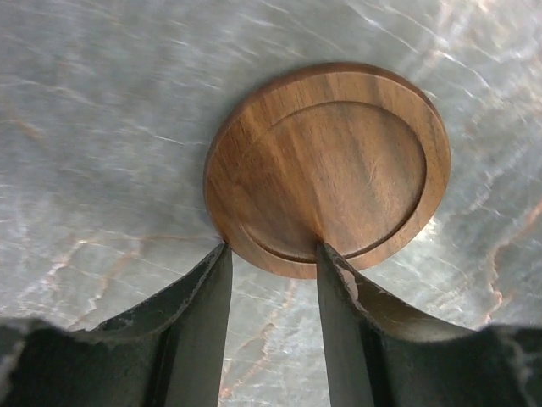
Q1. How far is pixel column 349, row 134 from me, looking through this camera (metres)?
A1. 0.122 m

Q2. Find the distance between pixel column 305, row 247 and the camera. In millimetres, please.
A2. 150 mm

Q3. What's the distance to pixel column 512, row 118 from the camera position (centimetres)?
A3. 12.8 cm

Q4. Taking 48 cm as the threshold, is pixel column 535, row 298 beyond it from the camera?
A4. no

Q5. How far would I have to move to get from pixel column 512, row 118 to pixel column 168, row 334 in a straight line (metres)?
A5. 0.134 m

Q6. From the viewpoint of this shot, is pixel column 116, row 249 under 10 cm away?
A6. no

